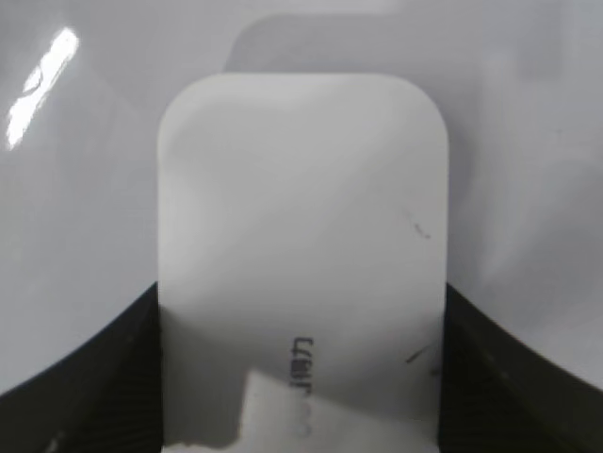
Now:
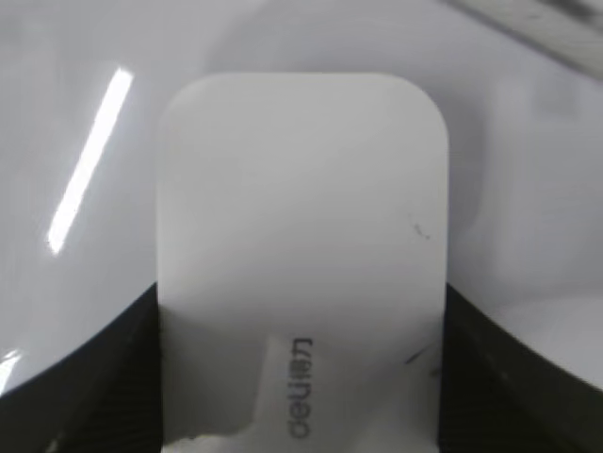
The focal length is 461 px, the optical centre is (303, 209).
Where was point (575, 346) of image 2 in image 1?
out of view
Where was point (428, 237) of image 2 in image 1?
moved
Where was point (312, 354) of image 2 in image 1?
moved
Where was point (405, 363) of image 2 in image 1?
moved
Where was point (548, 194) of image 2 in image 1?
out of view
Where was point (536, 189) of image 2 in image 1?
out of view
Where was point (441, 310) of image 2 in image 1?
on the gripper
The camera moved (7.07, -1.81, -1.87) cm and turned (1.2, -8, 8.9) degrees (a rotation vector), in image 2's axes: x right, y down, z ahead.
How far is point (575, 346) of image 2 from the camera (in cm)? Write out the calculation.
Match in image 1: out of view, so can't triangulate
Depth by eye ≈ 12.5 cm
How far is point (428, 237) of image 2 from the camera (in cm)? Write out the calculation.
Match in image 1: it moved, so can't triangulate
Depth by eye ≈ 9.8 cm
